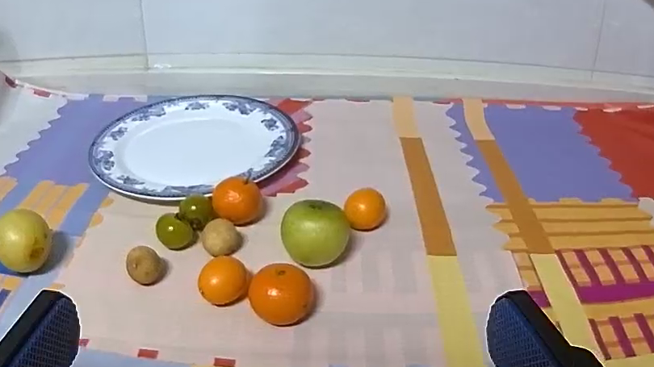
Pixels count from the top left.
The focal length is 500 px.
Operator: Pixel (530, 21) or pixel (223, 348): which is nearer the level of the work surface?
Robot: Pixel (223, 348)
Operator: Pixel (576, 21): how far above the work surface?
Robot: 12.5 centimetres
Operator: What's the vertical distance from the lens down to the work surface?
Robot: 25.1 centimetres
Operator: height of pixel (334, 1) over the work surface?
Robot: 12.8 centimetres
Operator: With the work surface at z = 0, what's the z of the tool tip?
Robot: 15.7 centimetres
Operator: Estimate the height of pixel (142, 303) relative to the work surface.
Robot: 0.0 centimetres
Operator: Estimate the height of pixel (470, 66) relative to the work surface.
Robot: 5.4 centimetres
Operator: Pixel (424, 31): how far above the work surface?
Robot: 9.5 centimetres
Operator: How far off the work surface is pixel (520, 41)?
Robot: 9.1 centimetres
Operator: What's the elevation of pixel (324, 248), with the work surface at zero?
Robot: 2.5 centimetres
